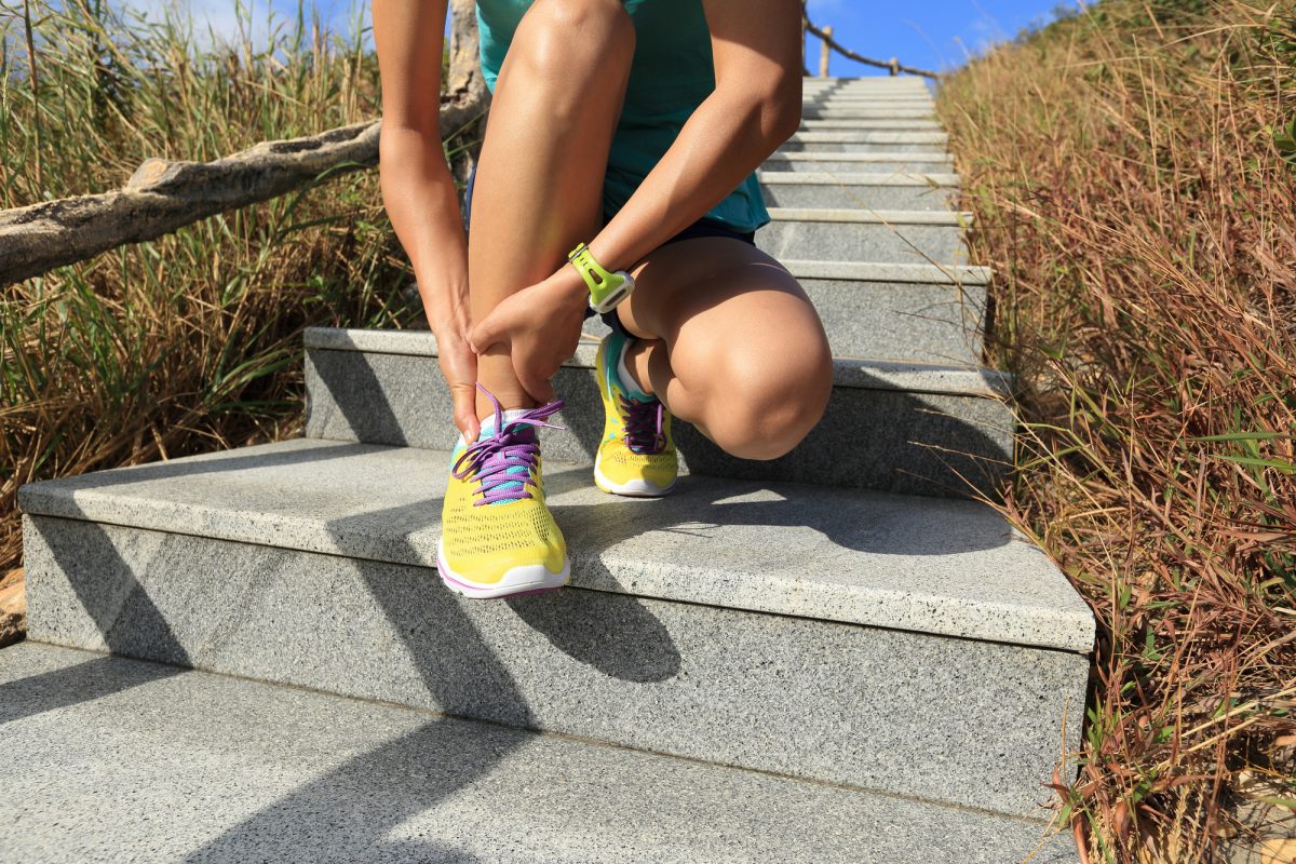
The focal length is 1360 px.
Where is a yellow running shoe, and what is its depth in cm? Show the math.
Location: (501, 512)
Opposite edges: (497, 401), (497, 595)
Apparent size = 595 − 401 = 194 px
True size ≈ 15.4 cm
Distance = focal length × true size / apparent size = 1360 × 15.4 / 194 = 108.0 cm
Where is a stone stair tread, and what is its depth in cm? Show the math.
Location: (624, 539)
Opposite edges: (34, 485), (1068, 585)
Apparent size = √((1068 − 34)² + (585 − 485)²) = 1039 px
True size ≈ 90.3 cm
Distance = focal length × true size / apparent size = 1360 × 90.3 / 1039 = 118.2 cm
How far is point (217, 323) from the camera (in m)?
1.623
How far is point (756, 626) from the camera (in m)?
1.065
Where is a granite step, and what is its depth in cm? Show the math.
Location: (603, 648)
Opposite edges: (27, 539), (1084, 671)
Apparent size = √((1084 − 27)² + (671 − 539)²) = 1065 px
True size ≈ 88.8 cm
Distance = focal length × true size / apparent size = 1360 × 88.8 / 1065 = 113.4 cm
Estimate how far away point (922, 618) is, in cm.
101.9
